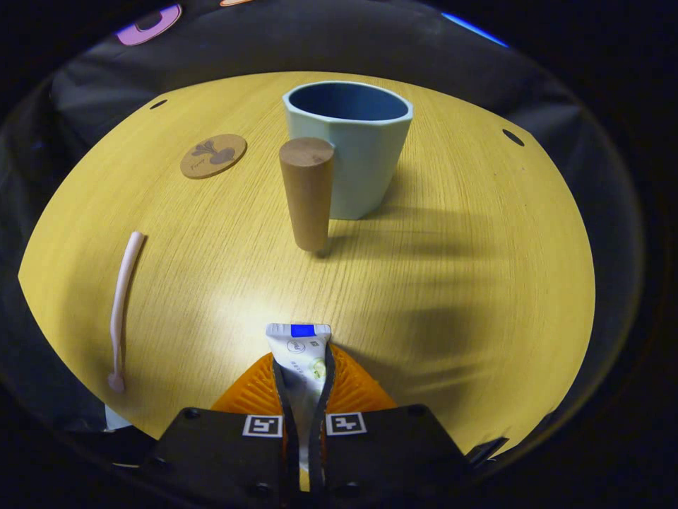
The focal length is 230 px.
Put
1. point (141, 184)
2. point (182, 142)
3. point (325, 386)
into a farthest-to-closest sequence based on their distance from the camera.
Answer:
point (182, 142) → point (141, 184) → point (325, 386)

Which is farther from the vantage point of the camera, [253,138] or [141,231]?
[253,138]

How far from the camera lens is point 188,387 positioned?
11.2cm

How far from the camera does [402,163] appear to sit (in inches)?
8.34

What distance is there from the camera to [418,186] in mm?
199

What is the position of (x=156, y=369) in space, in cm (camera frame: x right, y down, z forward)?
(-13.9, 10.4, 11.2)

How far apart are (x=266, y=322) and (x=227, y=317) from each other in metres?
0.030

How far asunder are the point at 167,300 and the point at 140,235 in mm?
81

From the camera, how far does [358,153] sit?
0.112 meters

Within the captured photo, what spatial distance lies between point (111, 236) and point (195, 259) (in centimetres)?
13.6

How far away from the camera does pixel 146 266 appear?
0.146 m

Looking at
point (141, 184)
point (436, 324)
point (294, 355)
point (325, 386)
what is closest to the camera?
point (325, 386)

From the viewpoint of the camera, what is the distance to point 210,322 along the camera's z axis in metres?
0.136

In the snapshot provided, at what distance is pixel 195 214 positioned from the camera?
17.1 cm

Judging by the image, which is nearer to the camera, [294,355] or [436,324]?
[294,355]

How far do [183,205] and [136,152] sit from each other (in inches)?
8.52

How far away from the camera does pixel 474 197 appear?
7.97 inches

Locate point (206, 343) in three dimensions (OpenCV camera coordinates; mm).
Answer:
(-92, 72, 129)

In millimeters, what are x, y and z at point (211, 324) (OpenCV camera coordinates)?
(-89, 57, 135)

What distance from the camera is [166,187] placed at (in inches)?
7.20

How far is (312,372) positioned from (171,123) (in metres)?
0.452

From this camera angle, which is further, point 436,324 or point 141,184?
point 141,184
